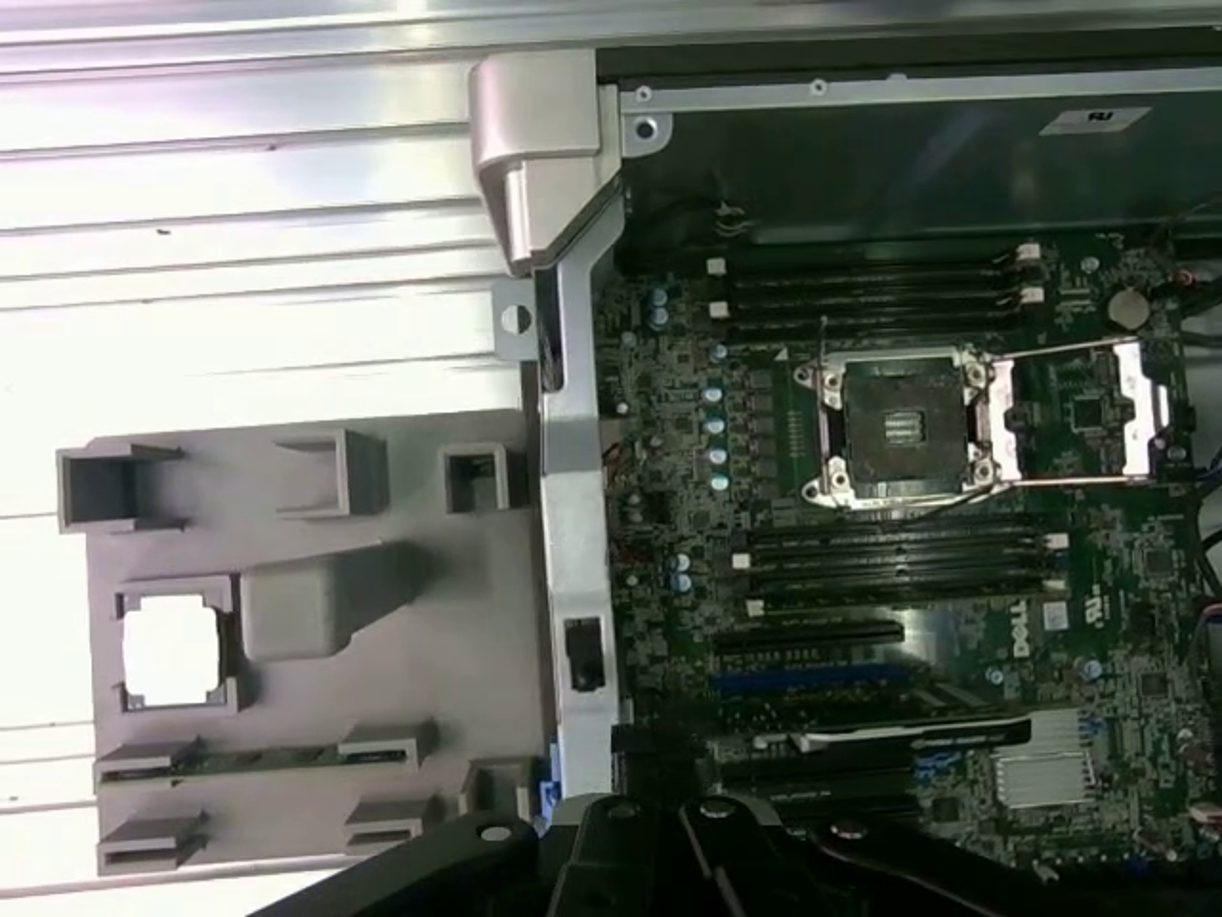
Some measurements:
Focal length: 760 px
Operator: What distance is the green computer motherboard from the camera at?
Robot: 35.9 centimeters
